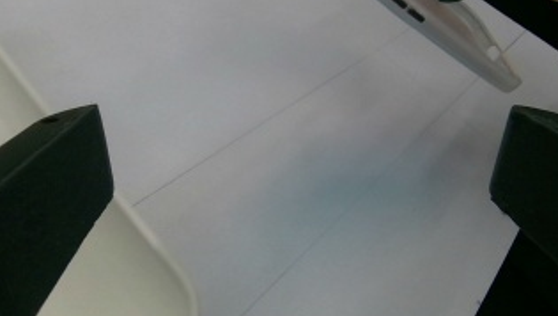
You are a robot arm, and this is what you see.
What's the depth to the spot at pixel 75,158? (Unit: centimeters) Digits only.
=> 7.4
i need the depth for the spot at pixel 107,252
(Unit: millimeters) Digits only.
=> 215
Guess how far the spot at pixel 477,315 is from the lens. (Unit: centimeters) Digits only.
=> 28.1
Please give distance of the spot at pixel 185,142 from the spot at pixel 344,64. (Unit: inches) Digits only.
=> 7.2
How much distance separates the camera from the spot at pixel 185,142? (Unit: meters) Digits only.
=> 0.271
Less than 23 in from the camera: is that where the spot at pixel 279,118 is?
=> yes
